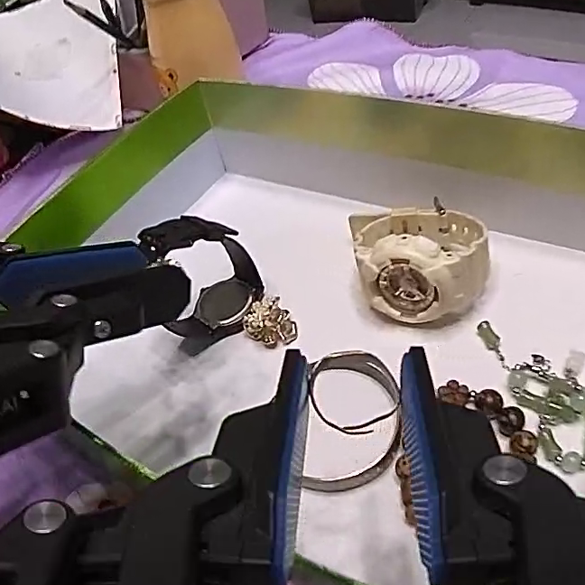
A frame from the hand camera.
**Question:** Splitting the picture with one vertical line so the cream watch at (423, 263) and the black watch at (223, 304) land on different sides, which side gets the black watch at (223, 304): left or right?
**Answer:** Left.

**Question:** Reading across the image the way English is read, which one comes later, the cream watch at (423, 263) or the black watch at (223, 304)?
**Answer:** The cream watch.

